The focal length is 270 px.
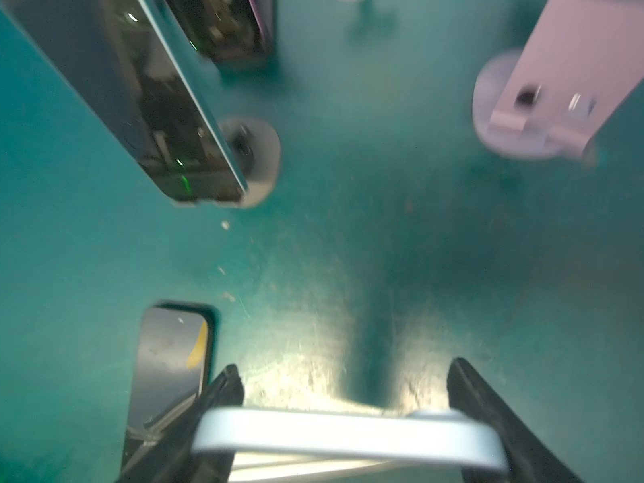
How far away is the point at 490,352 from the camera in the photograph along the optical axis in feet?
0.643

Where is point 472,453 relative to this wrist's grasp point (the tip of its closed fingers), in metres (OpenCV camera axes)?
(0.028, -0.001, -0.037)

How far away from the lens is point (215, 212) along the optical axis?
26.1cm

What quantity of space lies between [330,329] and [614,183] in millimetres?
234

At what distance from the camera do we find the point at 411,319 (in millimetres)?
211

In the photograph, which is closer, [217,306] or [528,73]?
[528,73]

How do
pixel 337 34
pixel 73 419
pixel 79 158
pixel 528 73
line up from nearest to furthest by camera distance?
pixel 528 73 < pixel 337 34 < pixel 73 419 < pixel 79 158

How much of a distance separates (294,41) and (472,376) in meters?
0.288

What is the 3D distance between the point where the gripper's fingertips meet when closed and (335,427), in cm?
3.5

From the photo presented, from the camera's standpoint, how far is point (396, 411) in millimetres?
210

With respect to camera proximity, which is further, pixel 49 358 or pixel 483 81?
pixel 49 358

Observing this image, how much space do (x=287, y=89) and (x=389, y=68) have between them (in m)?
0.095

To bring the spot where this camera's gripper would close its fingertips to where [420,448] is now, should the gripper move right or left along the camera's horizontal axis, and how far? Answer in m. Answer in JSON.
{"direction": "right", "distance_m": 0.016}

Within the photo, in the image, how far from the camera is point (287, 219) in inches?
9.54

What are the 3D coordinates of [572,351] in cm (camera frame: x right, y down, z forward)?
(17.4, 7.2, 18.3)

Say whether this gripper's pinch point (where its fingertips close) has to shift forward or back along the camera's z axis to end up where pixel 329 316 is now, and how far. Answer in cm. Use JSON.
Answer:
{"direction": "forward", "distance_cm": 13.0}

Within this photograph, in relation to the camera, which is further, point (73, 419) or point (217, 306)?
point (73, 419)

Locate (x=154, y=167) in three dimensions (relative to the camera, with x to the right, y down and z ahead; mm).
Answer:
(-115, -48, 191)

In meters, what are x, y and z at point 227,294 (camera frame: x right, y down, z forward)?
(-0.084, 0.043, 0.252)

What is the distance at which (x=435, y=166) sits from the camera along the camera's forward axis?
0.698 ft

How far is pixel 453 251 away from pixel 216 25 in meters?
0.270

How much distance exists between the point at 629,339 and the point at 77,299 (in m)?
0.470

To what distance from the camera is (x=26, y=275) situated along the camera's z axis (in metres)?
0.314

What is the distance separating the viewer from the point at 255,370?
0.241m

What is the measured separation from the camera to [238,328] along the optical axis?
0.247 meters

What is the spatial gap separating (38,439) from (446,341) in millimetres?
394

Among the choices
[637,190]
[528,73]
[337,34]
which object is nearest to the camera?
[528,73]
